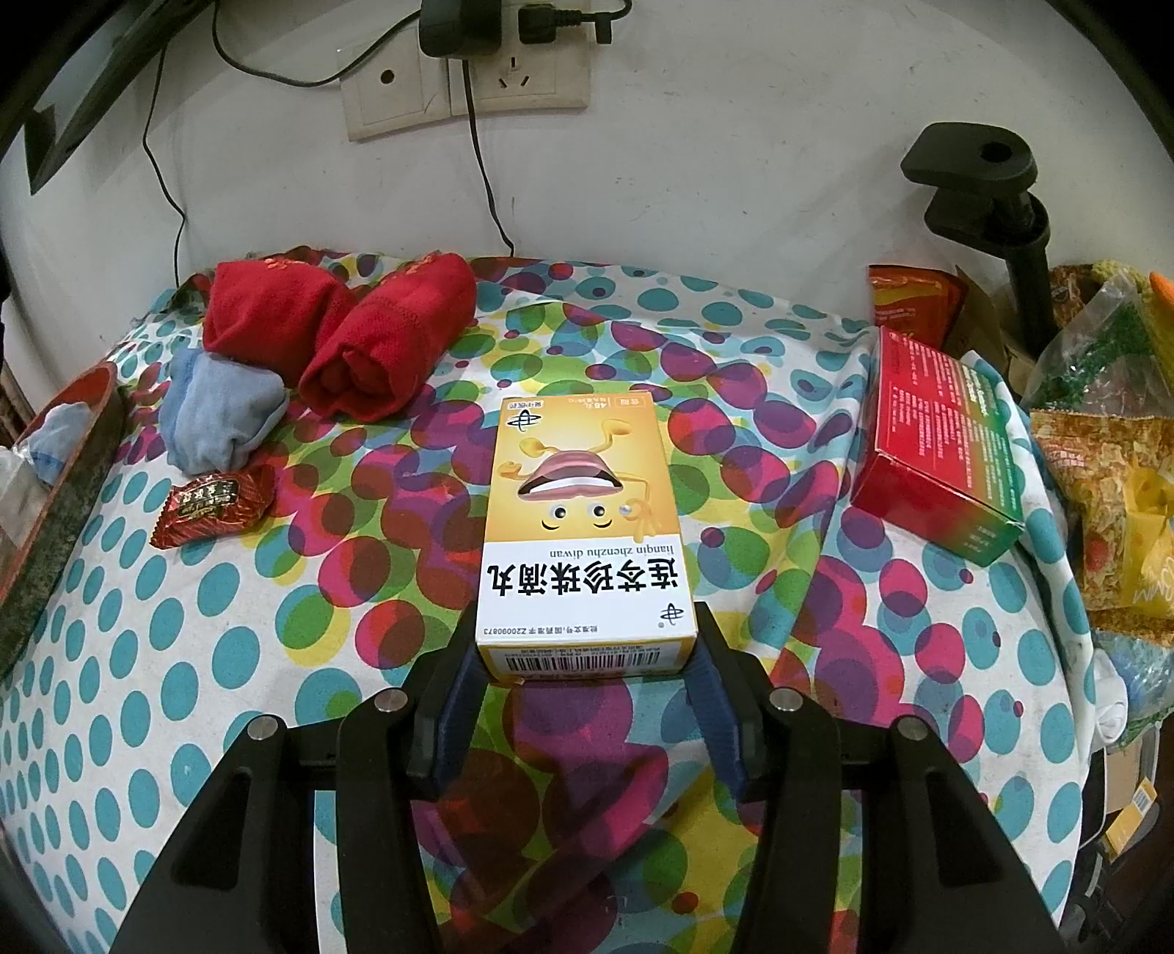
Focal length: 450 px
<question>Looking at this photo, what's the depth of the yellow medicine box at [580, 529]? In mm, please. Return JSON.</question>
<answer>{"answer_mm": 114}</answer>
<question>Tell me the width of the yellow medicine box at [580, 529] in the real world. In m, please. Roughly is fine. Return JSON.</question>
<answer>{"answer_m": 0.05}</answer>
